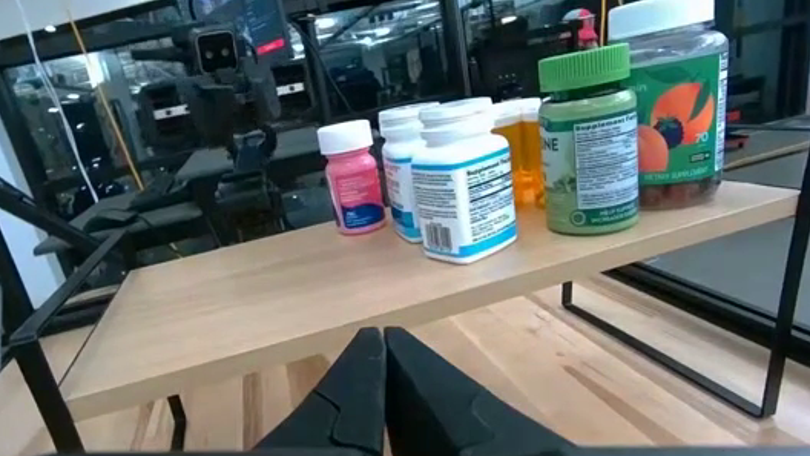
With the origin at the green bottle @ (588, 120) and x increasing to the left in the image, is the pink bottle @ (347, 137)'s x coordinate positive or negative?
positive
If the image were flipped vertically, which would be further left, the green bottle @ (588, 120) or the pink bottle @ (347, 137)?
the pink bottle
